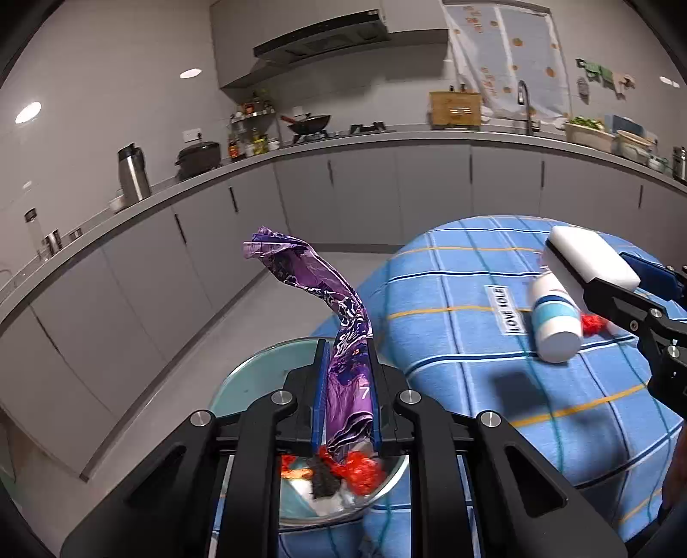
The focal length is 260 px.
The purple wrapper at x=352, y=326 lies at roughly 5 inches from the camera.
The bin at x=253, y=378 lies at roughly 12 inches from the camera.
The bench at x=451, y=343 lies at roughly 10 inches from the camera.
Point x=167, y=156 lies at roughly 54 inches from the camera.
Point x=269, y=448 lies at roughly 2 inches from the camera.
